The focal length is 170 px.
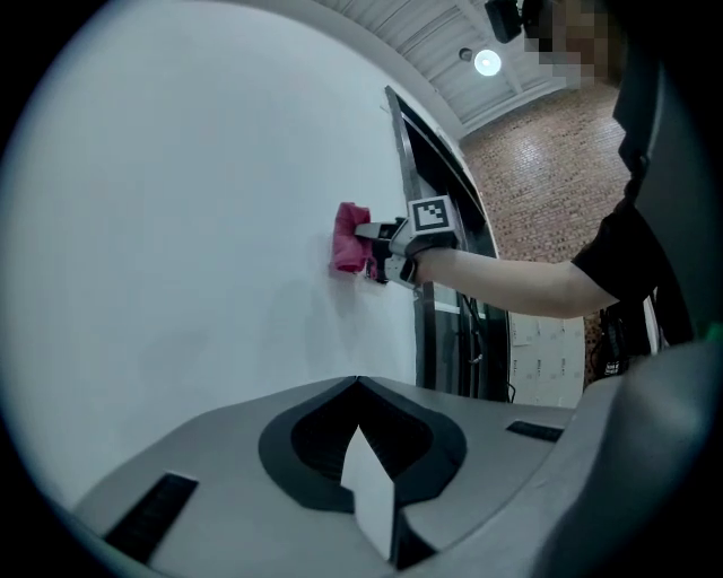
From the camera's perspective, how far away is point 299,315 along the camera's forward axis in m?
0.293

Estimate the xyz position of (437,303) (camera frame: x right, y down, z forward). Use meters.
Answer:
(0.461, 0.117, 0.948)

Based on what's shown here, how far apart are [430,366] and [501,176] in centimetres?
343.6

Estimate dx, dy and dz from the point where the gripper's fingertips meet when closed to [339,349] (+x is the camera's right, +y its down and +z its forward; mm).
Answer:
(-48, 79, 215)

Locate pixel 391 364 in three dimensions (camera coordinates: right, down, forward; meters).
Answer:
(0.080, 0.203, 0.398)

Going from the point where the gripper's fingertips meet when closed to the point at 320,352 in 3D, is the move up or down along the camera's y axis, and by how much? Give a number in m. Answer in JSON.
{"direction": "down", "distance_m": 0.077}

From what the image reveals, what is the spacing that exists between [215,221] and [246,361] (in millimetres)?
237

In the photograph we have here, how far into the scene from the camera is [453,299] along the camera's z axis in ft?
3.626

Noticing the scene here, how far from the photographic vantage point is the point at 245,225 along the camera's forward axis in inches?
10.26

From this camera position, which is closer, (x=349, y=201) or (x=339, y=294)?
(x=339, y=294)

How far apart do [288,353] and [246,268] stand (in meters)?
0.161

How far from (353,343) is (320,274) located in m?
0.159

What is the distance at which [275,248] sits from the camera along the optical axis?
28.8cm

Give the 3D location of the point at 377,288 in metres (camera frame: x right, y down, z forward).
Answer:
(0.046, 0.013, 0.425)

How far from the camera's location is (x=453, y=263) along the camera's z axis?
0.772ft

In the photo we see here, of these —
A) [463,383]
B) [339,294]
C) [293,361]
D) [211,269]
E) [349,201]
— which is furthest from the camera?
[463,383]

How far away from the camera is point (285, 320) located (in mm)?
276

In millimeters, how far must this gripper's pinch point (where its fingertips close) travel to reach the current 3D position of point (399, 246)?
194

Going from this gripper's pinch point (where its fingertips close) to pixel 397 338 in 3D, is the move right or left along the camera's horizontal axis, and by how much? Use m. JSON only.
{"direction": "right", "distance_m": 0.090}

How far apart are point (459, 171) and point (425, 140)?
886mm

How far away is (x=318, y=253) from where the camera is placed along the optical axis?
341 mm

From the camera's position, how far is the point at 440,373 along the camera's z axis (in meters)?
0.850

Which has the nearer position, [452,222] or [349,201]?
[452,222]

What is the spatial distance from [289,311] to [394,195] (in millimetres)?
530

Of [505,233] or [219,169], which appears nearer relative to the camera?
[219,169]

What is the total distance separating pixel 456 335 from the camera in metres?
1.059

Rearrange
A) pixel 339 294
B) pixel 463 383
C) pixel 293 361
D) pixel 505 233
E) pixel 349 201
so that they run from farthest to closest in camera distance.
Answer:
pixel 505 233 → pixel 463 383 → pixel 349 201 → pixel 339 294 → pixel 293 361
